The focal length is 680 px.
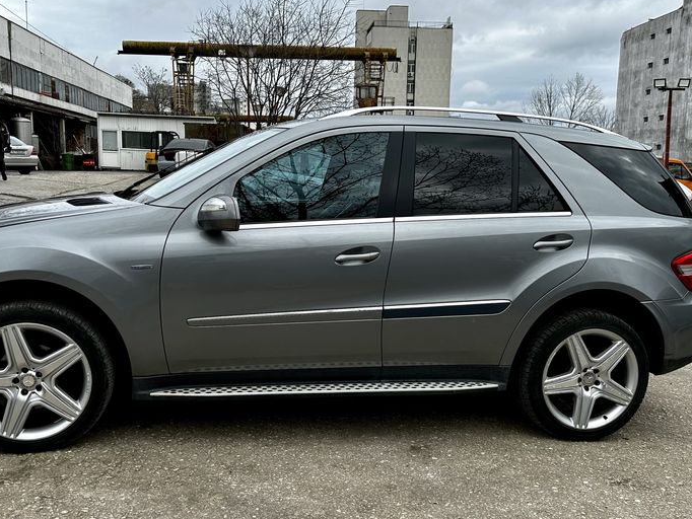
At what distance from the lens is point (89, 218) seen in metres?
3.29

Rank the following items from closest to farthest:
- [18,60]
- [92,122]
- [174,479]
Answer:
1. [174,479]
2. [18,60]
3. [92,122]

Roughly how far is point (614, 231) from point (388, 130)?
4.32ft

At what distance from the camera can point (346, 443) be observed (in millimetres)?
3546

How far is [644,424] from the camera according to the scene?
160 inches

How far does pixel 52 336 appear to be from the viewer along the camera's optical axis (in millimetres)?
3193

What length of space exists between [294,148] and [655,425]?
2.66 metres

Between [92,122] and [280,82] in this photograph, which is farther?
[92,122]

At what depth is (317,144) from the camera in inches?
140

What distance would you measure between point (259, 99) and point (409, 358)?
1478 centimetres

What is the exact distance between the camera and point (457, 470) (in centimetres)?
328

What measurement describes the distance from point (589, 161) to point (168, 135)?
32.1 metres

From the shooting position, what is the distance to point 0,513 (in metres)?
2.70

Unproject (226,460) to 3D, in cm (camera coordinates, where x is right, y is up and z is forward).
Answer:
(-58, -98, 328)

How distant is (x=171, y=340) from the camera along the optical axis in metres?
3.27

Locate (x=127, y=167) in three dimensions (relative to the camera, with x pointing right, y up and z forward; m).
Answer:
(-11.25, 4.72, 34.92)

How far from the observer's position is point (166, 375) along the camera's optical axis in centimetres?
331

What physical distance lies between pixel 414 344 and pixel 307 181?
99 centimetres

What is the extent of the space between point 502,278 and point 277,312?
117 centimetres

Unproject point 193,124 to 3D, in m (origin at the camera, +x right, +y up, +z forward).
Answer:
(-7.60, 6.73, 33.86)

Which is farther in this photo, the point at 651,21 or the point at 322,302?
the point at 651,21

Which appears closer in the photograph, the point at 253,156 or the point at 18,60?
the point at 253,156

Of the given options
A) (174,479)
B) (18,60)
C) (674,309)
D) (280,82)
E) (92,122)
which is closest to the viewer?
(174,479)
